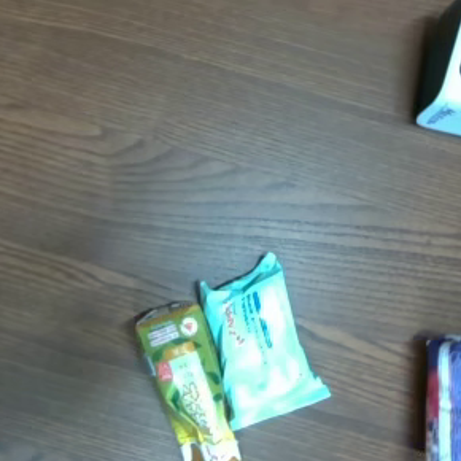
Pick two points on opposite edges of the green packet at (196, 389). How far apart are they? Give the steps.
Physical span ~ 5.1 cm
Opposite edges: (162, 402), (222, 380)
Span in pixels = sqrt((222 - 162)**2 + (402 - 380)**2) = 64 px
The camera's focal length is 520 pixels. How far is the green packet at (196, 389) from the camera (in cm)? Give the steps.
Depth = focal length * physical span / span in pixels = 520 * 5.1 / 64 = 41.4 cm
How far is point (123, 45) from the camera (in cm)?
49.1
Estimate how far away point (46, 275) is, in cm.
45.3
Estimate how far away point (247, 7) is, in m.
0.508
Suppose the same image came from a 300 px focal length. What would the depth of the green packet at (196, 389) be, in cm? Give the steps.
Depth = focal length * physical span / span in pixels = 300 * 5.1 / 64 = 23.9 cm
